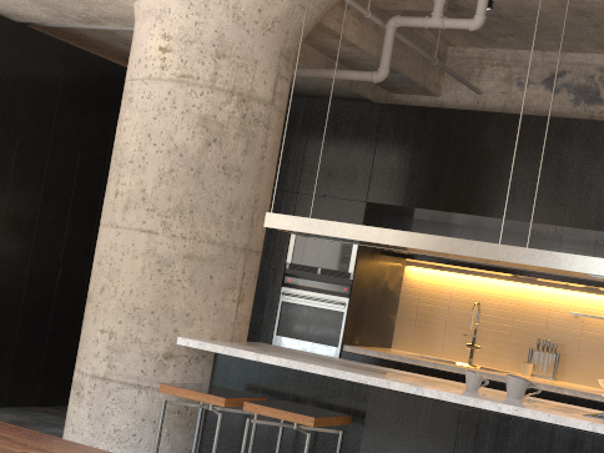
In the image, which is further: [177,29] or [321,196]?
[321,196]

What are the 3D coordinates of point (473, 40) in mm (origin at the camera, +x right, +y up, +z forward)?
(1534, 1658, 9902)

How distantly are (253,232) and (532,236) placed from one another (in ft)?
11.1

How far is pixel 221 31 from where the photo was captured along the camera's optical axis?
6960 mm

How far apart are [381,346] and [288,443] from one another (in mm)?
3382

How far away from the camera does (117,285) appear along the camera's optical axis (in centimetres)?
696

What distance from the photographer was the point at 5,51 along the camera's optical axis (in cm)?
862

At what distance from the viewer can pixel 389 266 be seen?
9.89 m

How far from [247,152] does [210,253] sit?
2.26 feet

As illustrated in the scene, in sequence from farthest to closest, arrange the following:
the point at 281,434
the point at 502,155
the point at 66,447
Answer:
the point at 502,155, the point at 281,434, the point at 66,447

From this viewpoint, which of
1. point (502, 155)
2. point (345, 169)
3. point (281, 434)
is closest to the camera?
point (281, 434)

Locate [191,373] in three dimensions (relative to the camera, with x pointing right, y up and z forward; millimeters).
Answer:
(-688, -920, 6909)

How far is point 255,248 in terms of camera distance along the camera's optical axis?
7.23 meters

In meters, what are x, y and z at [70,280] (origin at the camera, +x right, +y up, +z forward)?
(-1.98, -0.46, 9.54)

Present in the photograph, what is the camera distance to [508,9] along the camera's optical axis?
28.6 feet

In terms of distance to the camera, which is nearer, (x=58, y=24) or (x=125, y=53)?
(x=58, y=24)

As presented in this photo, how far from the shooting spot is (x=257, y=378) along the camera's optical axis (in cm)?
682

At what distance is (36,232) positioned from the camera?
9130mm

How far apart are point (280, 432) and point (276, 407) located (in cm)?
43

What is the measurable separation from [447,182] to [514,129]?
693 mm

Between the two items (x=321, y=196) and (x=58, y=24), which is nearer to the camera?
(x=58, y=24)

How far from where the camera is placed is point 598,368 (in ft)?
30.2

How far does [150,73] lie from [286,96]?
92 cm
